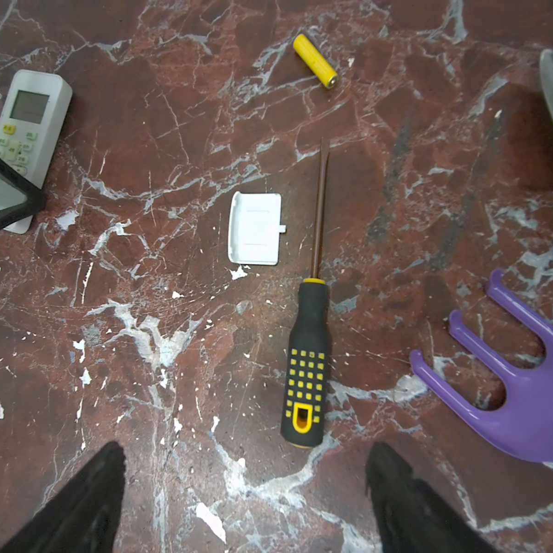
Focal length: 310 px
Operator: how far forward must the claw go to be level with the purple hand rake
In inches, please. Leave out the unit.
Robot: 2.4
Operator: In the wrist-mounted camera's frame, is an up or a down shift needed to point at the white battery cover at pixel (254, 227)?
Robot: up
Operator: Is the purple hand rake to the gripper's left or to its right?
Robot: right
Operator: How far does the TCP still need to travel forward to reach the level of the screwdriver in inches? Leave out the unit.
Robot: 3.2
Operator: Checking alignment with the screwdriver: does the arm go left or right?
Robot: right
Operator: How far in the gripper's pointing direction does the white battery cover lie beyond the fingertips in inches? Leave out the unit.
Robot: 6.1
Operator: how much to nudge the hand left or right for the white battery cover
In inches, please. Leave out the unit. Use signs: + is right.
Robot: 0.5
